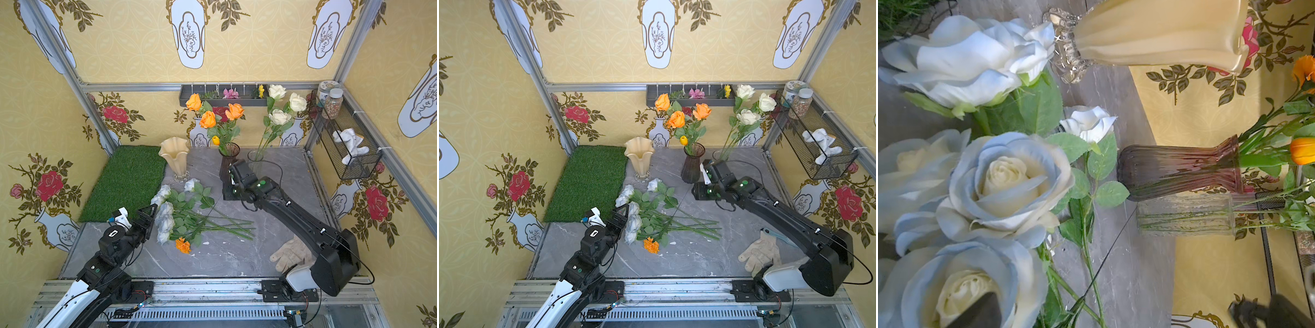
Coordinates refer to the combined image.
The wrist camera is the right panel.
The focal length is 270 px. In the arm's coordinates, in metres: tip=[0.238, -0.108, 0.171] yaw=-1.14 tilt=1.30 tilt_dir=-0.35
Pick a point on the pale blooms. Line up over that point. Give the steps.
Pale blooms: at (973, 290)
Spot straight below the gripper: (912, 288)
Gap right in the picture ≈ 0.016 m
Gap up in the picture ≈ -0.002 m
Picture right, in the arm's axes = (cos(yaw), sin(yaw)) = (cos(-1.14), sin(-1.14)) = (0.418, -0.909)
Picture up, in the arm's axes = (-sin(yaw), cos(yaw)) = (0.909, 0.418)
Move = gap right × picture right + gap up × picture up = 0.016 × (0.418, -0.909) + (-0.002) × (0.909, 0.418) = (0.005, -0.015) m
Goal = tip + move = (0.238, -0.108) + (0.005, -0.015) = (0.243, -0.123) m
Length of the move = √(0.005² + (-0.015)²) = 0.016 m
Lined up to begin with (within 0.02 m)? 0.016 < 0.02, so yes
